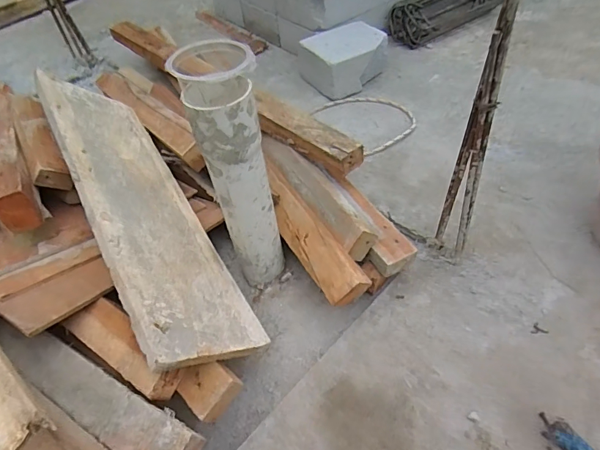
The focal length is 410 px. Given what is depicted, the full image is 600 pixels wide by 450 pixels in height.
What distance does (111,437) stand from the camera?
470 millimetres

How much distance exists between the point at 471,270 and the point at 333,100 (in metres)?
0.561

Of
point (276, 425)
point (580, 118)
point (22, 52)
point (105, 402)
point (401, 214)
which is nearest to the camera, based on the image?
point (105, 402)

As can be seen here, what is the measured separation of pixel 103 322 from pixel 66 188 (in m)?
0.257

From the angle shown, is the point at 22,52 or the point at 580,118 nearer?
the point at 580,118

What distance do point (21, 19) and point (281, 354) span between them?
1652mm

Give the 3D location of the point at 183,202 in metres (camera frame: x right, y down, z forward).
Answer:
(-0.202, -0.040, 0.713)

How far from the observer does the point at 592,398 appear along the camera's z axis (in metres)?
0.538

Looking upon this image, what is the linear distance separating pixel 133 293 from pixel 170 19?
1.303m

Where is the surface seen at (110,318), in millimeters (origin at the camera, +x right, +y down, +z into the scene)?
(-253, 125, 550)

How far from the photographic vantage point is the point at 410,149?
2.929 ft

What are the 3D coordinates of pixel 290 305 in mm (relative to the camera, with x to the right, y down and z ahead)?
(-17, 135, 694)

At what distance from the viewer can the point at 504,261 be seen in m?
0.689

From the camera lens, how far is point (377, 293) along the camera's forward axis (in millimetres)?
672

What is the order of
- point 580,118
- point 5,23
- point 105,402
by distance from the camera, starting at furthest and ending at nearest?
point 5,23
point 580,118
point 105,402

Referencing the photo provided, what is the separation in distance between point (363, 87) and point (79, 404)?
3.010 ft

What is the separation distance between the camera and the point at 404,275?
0.683 m

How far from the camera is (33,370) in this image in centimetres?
54.2

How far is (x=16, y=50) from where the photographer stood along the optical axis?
4.482 feet

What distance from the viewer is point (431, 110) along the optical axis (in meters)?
0.986

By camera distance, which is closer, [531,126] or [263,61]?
[531,126]

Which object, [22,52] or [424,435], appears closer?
[424,435]

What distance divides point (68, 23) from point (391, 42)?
0.950 meters
